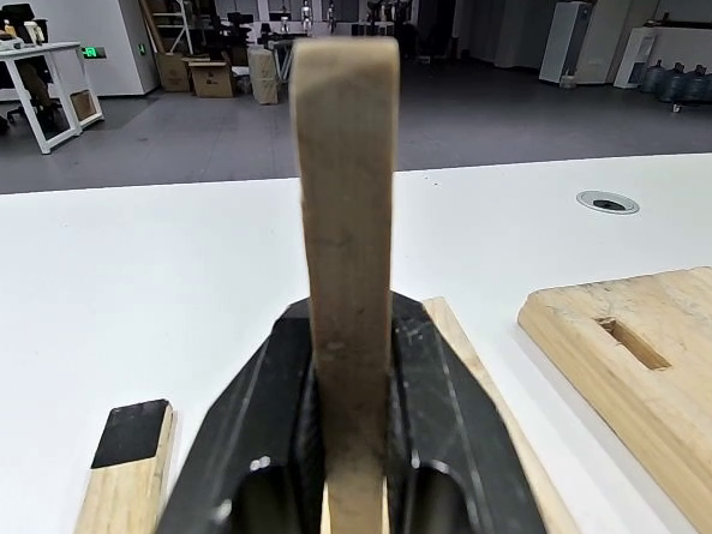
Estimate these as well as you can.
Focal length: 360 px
1. Which is at less depth: point column 632, row 312 or point column 219, row 246?
point column 632, row 312
2. Point column 249, row 209 or point column 368, row 449: which one is nearer the camera?
point column 368, row 449
3. Can you tell me which is farther away, point column 678, row 400 or point column 47, row 335?
point column 47, row 335
4. Guess how far point column 648, row 225 is from the lens. In centimeters, please.
around 34.9cm
